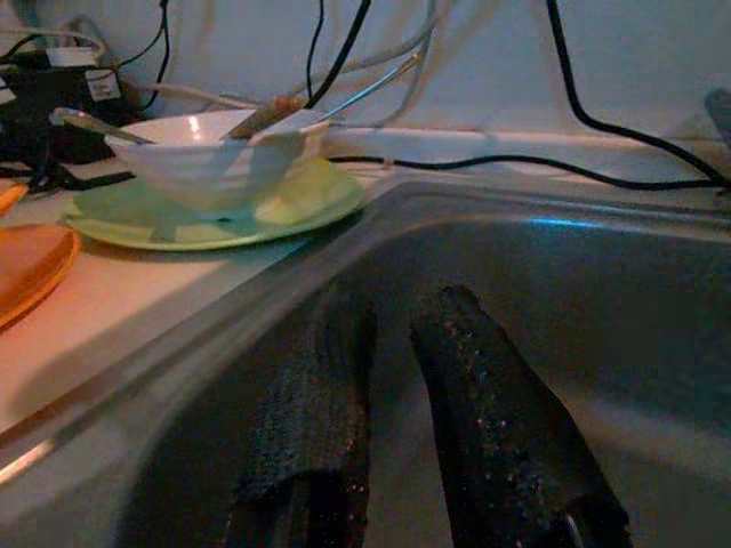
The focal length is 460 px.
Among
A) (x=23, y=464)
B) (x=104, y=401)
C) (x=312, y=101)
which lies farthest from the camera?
(x=312, y=101)

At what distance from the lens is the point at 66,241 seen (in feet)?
0.880

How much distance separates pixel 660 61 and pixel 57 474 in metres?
0.420

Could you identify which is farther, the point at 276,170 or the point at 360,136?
the point at 360,136

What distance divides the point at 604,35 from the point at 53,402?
15.98 inches

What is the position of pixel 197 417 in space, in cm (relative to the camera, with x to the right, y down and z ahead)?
(-6.3, 5.5, 17.5)

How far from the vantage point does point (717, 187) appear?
331 mm

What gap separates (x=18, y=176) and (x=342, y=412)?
0.549m

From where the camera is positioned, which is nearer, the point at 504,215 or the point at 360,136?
the point at 504,215

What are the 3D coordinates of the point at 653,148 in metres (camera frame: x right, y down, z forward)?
(0.219, -0.093, 0.344)

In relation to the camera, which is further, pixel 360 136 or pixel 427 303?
pixel 360 136

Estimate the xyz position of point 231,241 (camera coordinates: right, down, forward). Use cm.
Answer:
(-7.8, -1.8, 27.2)

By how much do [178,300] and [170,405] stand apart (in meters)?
0.081

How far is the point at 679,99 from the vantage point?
0.334 metres

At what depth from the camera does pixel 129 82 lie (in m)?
0.597

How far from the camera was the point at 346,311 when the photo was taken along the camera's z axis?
0.283ft

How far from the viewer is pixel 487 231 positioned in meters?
0.330

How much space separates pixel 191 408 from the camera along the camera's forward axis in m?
0.175

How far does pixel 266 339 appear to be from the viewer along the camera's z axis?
0.715 ft

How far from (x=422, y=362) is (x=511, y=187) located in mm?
313

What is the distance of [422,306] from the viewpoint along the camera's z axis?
0.301 feet

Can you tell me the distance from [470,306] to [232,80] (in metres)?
0.517

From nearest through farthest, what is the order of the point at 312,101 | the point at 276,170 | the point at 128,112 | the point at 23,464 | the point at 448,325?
the point at 448,325 < the point at 23,464 < the point at 276,170 < the point at 312,101 < the point at 128,112
